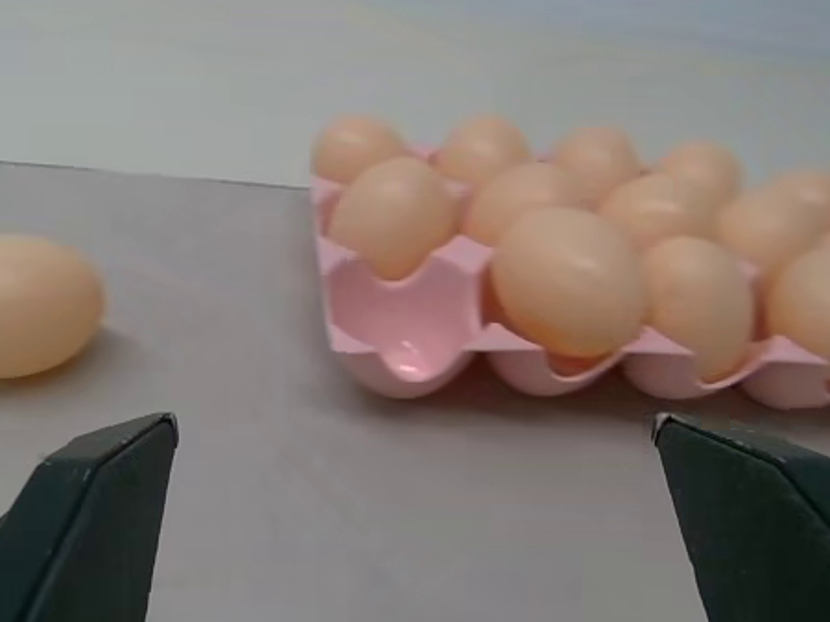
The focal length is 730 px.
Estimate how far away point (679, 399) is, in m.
0.223
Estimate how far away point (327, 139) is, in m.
0.265
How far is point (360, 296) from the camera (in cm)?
22.3
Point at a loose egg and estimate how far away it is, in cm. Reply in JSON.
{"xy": [8, 305], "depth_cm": 18.1}
